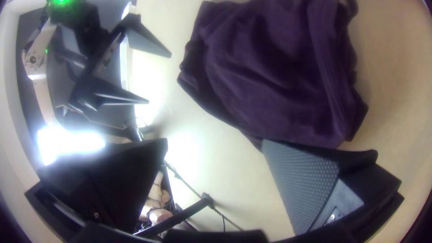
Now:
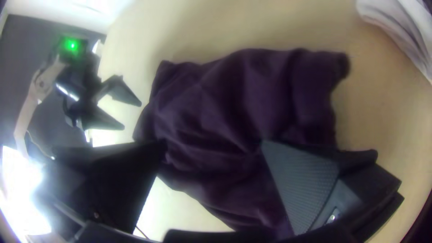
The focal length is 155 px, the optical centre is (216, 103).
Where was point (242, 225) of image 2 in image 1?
hidden
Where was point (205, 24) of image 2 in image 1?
out of view
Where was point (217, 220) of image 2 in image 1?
hidden
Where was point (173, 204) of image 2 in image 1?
[226, 145]
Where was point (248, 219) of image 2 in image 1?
hidden
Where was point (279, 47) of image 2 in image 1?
out of view
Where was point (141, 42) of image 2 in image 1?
out of view
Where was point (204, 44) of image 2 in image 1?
out of view
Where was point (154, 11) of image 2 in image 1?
out of view
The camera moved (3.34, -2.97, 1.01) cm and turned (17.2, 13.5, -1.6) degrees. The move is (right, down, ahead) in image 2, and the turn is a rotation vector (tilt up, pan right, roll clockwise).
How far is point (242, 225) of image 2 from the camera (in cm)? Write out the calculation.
Same point in image 1: hidden, so can't triangulate
Depth by eye ~ 14.6 cm
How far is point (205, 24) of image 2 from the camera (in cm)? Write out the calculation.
Same point in image 1: out of view, so can't triangulate
Depth by eye ~ 23.0 cm
